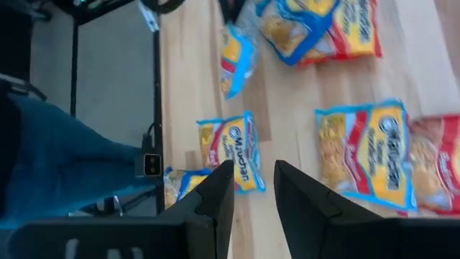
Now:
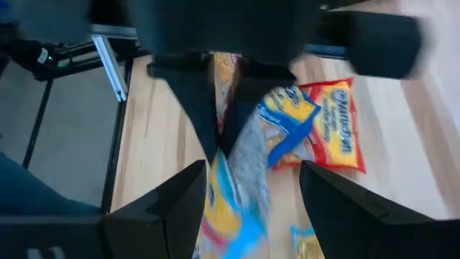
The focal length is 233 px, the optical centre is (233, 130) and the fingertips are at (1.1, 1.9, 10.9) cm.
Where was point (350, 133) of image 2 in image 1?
[369, 24]
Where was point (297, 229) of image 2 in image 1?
[321, 111]
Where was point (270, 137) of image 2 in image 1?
[295, 36]
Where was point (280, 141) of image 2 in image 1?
[304, 38]
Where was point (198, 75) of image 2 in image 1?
out of view
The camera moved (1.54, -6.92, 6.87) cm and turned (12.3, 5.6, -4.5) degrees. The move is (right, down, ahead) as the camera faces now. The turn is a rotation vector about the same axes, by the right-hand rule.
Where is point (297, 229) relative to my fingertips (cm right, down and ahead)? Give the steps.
Same point in image 1: (321, 111)
Lens distortion: small
Without the rotation = (321, 111) rotated by (-12.3, -5.6, 4.5) degrees = (296, 167)
Shift in y = 167 - 229 = -62 px
Pixels from centre = 167 - 130 = 37 px
Depth = (focal length * move down - pixels from centre * move ahead) / shift = (233 * (-6.92) - 37 * 6.87) / (-62) = (-1612.36 - 254.19) / (-62) = -1866.55 / (-62) = 30.1 cm
Right of the camera: about 8.4 cm
Down from the camera: about 12.9 cm
Offset = (right, down, depth) - fingertips = (8.4, 12.9, 30.1) - (1.1, 1.9, 10.9) = (7.3, 11.0, 19.2) cm
Between the fingers? no
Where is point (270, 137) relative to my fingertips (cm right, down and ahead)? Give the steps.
Same point in image 1: (295, 36)
Lens distortion: small
Without the rotation = (295, 36) rotated by (-12.3, -5.6, 4.5) degrees = (273, 95)
Shift in y = 95 - 137 = -42 px
Pixels from centre = 95 - 130 = -35 px
Depth = (focal length * move down - pixels from centre * move ahead) / shift = (233 * (-6.92) - (-35) * 6.87) / (-42) = (-1612.36 - (-240.45)) / (-42) = -1371.91 / (-42) = 32.7 cm
Right of the camera = (x - centre x) * depth / focal length = (270 - 233) * 32.7 / 233 = 5.2 cm
Down from the camera = (y - centre y) * depth / focal length = (137 - 130) * 32.7 / 233 = 1.0 cm
Offset = (right, down, depth) - fingertips = (5.2, 1.0, 32.7) - (1.1, 1.9, 10.9) = (4.1, -0.9, 21.8) cm
Between the fingers? no
